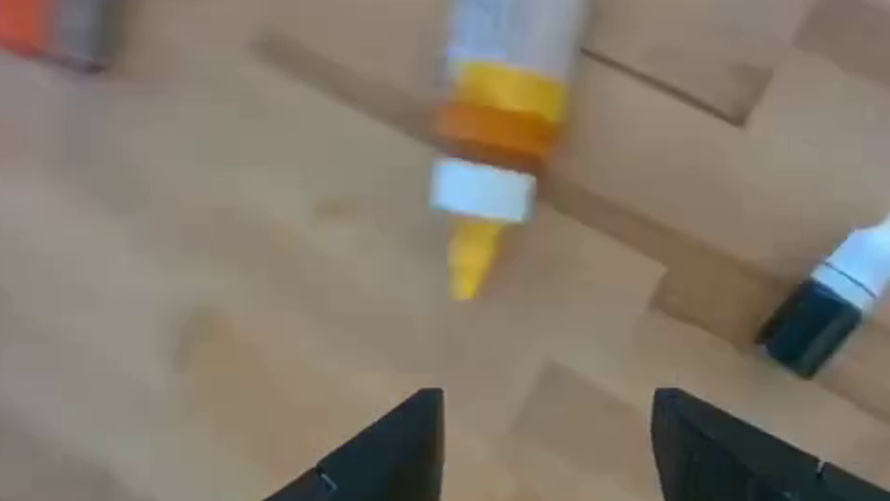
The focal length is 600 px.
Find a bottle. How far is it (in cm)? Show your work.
Location: (829, 303)
Endpoints: (816, 268), (867, 314)
Apparent span = sqrt((867 - 816)^2 + (314 - 268)^2) = 69 px
Physical span ≈ 1.8 cm
Depth = focal length * physical span / apparent span = 600 * 1.8 / 69 = 15.7 cm
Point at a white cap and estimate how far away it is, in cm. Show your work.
Location: (483, 192)
Endpoints: (433, 181), (533, 201)
Apparent span = sqrt((533 - 433)^2 + (201 - 181)^2) = 102 px
Physical span ≈ 3.1 cm
Depth = focal length * physical span / apparent span = 600 * 3.1 / 102 = 18.2 cm
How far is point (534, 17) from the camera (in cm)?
16.9
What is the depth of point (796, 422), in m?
0.173
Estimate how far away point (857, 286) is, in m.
0.161
